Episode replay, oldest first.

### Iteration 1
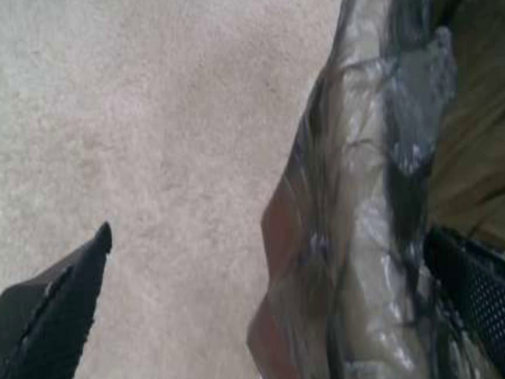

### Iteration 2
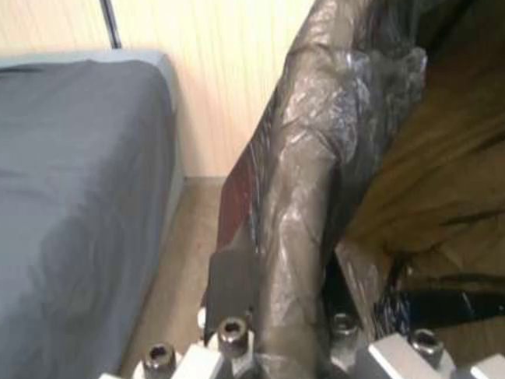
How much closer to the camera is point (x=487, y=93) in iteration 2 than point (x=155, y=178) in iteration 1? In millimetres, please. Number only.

107

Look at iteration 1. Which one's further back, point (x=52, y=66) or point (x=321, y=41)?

point (x=321, y=41)

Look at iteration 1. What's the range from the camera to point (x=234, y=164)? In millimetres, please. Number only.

315

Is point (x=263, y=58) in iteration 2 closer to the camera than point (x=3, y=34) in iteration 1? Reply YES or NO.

NO

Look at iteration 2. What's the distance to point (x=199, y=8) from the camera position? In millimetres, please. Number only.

811

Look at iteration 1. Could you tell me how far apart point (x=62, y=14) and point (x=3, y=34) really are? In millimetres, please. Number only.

50

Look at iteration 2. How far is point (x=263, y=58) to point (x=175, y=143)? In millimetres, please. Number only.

251

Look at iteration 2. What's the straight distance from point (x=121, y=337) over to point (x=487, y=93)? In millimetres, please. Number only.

535

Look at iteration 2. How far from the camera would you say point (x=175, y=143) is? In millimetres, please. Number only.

899

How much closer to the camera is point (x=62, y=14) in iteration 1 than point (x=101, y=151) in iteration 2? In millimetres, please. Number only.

254

